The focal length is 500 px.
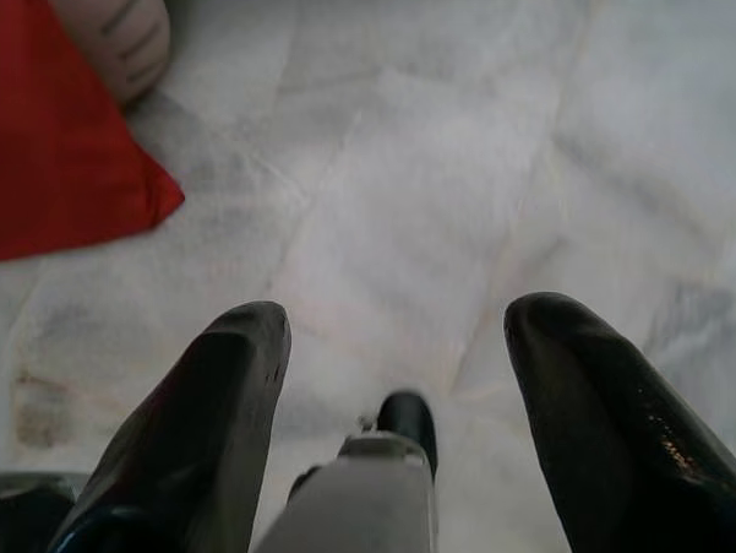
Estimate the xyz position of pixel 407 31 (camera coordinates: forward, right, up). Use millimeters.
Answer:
(679, 54, 338)

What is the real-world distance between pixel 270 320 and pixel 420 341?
0.551 m

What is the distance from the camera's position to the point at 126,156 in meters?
0.601

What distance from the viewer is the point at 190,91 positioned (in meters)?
0.703

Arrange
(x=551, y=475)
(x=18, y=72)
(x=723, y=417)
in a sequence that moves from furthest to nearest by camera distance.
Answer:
1. (x=723, y=417)
2. (x=18, y=72)
3. (x=551, y=475)

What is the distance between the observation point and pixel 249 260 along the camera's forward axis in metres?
0.663

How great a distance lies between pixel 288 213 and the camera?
0.664m

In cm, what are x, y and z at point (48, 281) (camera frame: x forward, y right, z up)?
(69.5, -45.5, -0.7)

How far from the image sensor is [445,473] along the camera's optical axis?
0.608m

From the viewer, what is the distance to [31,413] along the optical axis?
67.9cm

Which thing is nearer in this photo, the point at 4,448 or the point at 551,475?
the point at 551,475

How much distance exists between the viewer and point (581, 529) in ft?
0.239

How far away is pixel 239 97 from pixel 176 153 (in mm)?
119

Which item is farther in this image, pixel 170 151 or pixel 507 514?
pixel 170 151

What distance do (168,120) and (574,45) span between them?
56.8 centimetres

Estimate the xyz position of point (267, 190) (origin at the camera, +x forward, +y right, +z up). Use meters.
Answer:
(0.670, -0.137, 0.117)

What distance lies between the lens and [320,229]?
0.657m

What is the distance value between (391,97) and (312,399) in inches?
16.31

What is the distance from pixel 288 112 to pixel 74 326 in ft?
1.387

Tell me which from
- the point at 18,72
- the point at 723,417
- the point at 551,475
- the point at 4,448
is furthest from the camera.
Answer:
the point at 4,448

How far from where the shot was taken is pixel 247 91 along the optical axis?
69.3cm

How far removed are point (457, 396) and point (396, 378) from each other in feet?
0.259
